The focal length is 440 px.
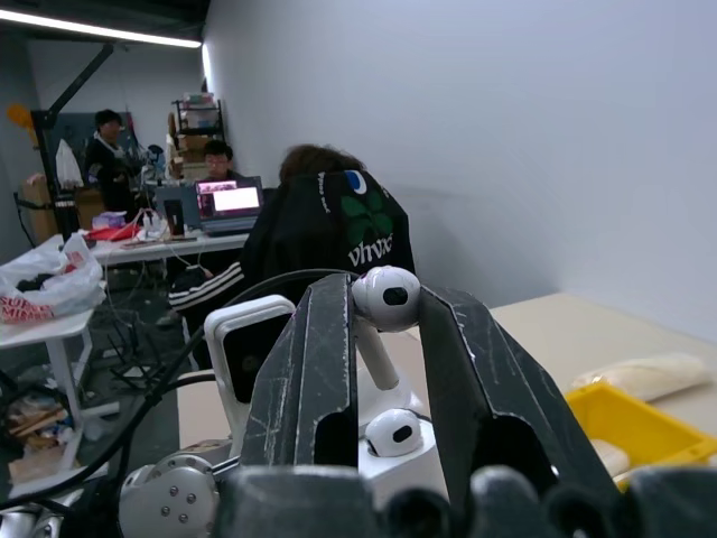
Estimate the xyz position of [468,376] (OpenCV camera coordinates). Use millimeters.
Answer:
(17, 16, 66)

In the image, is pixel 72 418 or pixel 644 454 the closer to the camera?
pixel 644 454

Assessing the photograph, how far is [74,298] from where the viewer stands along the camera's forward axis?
4.387ft

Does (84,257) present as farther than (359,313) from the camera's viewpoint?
Yes

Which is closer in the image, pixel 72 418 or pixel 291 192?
pixel 291 192

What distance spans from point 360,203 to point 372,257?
0.418 ft

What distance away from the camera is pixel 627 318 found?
766 mm

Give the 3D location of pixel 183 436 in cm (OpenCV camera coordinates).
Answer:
(-21.0, 20.9, 54.2)

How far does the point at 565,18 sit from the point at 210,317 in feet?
2.848

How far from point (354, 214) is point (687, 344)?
65.2cm

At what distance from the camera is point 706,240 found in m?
0.633

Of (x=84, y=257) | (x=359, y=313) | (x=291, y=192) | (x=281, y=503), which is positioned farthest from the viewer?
(x=84, y=257)

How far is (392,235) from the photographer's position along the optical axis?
1.058 meters

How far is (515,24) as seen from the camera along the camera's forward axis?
889 mm

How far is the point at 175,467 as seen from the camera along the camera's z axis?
0.265 m

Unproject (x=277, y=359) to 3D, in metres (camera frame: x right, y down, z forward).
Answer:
(-0.012, 0.014, 0.069)

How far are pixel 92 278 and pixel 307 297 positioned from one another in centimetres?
152.4

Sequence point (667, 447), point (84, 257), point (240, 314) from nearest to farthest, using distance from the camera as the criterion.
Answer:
point (240, 314)
point (667, 447)
point (84, 257)

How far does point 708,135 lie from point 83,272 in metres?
1.576

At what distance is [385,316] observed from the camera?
98mm

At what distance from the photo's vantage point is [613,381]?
528 mm

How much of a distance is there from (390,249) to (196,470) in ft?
2.712

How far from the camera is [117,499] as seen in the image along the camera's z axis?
0.272m
